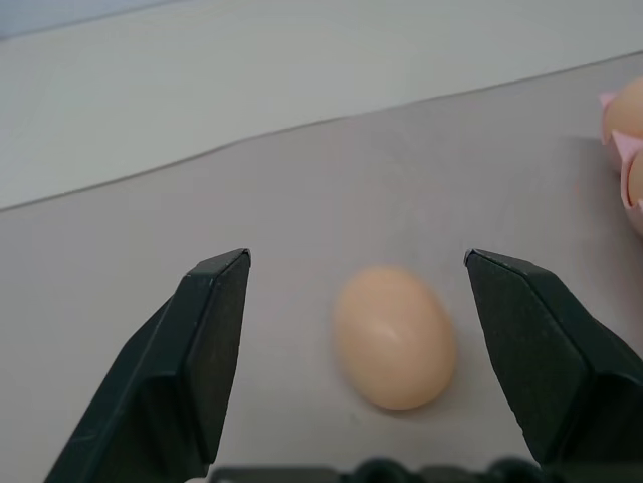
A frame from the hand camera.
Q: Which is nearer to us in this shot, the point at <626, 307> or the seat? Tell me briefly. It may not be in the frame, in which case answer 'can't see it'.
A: can't see it
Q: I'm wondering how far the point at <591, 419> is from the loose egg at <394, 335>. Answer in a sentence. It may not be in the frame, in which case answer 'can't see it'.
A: The direct distance between the loose egg at <394, 335> and the point at <591, 419> works out to 6.2 cm.
